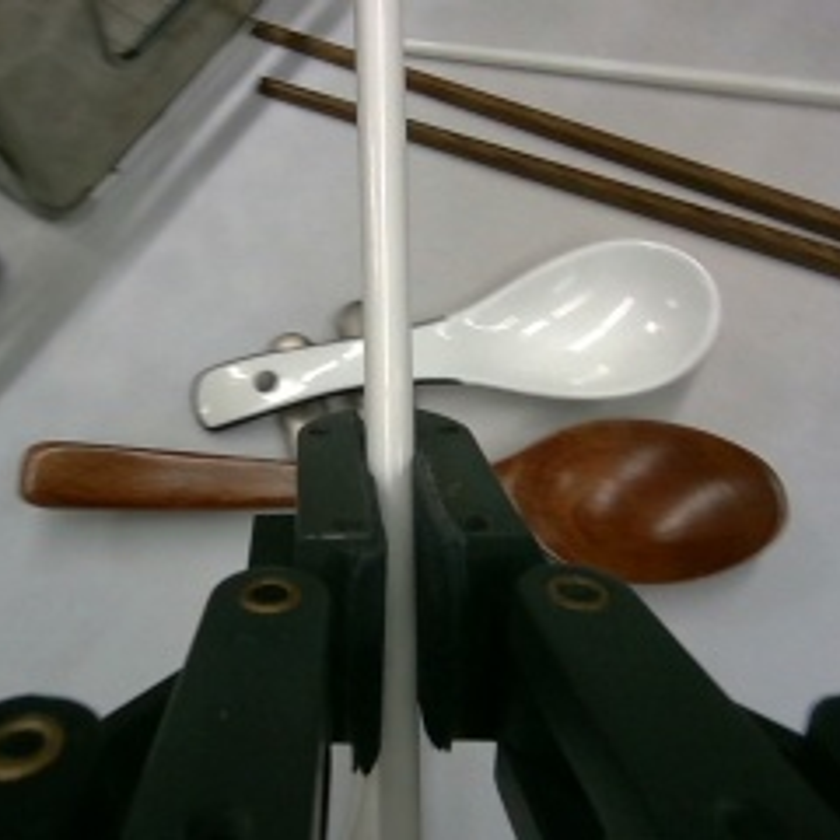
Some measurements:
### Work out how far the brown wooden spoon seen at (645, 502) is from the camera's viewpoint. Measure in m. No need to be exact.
Relative to the camera, the brown wooden spoon seen at (645, 502) sits at a depth of 0.18 m.

